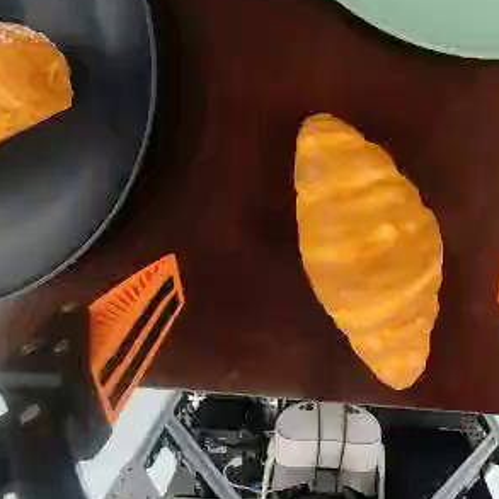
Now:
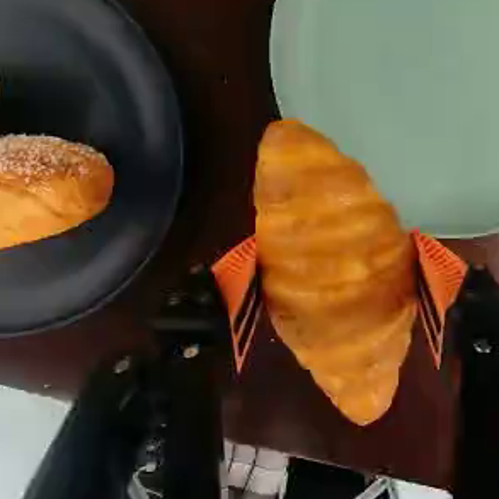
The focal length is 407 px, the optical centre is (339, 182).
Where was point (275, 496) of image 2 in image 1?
[375, 472]
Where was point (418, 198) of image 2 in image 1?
[490, 10]
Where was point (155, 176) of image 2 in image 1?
[122, 55]
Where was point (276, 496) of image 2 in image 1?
[376, 472]
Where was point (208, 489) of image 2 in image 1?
on the gripper
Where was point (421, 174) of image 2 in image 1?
out of view
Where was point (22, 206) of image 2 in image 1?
out of view
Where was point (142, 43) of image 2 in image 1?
out of view
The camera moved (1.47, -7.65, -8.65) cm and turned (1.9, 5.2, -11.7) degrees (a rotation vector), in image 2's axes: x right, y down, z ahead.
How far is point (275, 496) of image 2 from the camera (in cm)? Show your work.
In image 1: (375, 472)
Lens distortion: small
With the camera's turn undone = (375, 472) rotated by (-1.9, -5.2, 11.7) degrees = (276, 491)
Disparity in y = 491 − 496 = -5 px, too small to triangulate
Depth ≈ 68.7 cm
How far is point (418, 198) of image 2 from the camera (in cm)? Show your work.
In image 1: (490, 10)
Lens distortion: small
With the camera's turn undone = (490, 10) rotated by (-1.9, -5.2, 11.7) degrees = (477, 60)
Disparity in y = 60 − 198 = -138 px
Pixels from centre = 60 − 182 = -122 px
Depth = (focal length × move down − pixels from centre × move ahead) / disparity = (407 × (-7.65) − (-122) × (-8.65)) / (-138) = (-3113.55 − 1055.3) / (-138) = -4168.85 / (-138) = 30.2 cm
